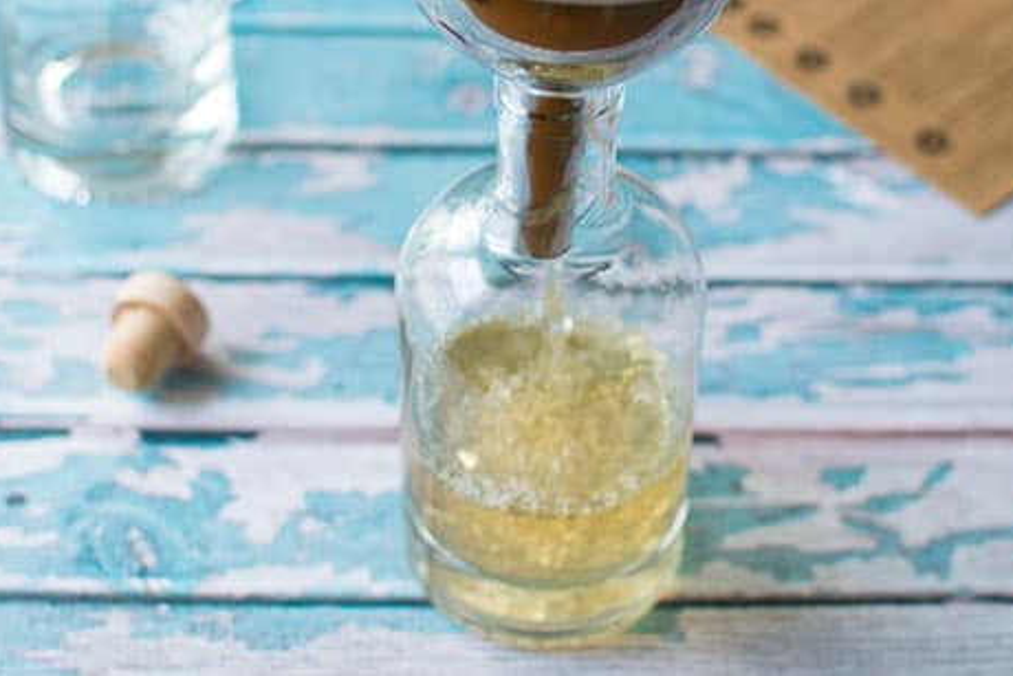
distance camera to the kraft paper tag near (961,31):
30.3 inches
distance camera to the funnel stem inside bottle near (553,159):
22.2 inches
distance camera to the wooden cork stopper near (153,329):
25.5 inches
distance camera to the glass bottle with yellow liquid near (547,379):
24.2 inches
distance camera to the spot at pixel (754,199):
28.3 inches
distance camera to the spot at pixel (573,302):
24.1 inches
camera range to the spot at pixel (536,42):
20.3 inches
